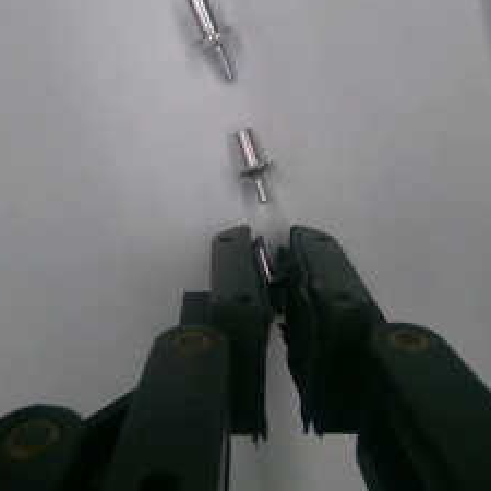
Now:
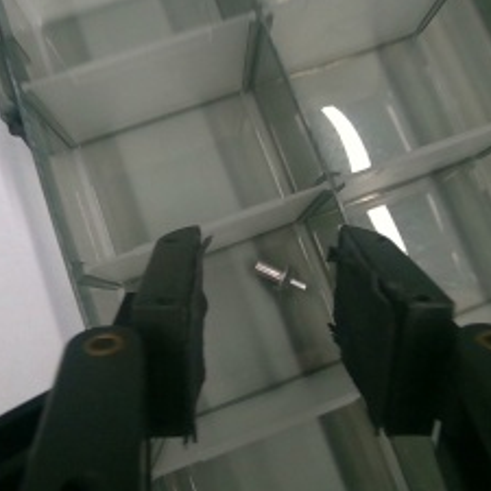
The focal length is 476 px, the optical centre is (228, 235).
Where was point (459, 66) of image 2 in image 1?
out of view
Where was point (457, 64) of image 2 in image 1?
out of view
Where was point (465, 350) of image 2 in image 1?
on the gripper
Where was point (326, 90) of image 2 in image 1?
out of view
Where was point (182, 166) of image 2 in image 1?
out of view
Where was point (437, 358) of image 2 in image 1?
on the gripper
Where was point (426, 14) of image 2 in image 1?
out of view
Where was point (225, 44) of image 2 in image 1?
out of view
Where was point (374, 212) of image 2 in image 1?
out of view
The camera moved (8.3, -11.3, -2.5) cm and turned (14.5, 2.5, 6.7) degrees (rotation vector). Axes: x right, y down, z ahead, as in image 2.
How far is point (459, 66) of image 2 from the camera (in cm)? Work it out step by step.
Same point in image 1: out of view, so can't triangulate
Estimated depth ~ 16.6 cm
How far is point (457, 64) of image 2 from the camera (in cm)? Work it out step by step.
Same point in image 1: out of view, so can't triangulate
Estimated depth ~ 16.6 cm
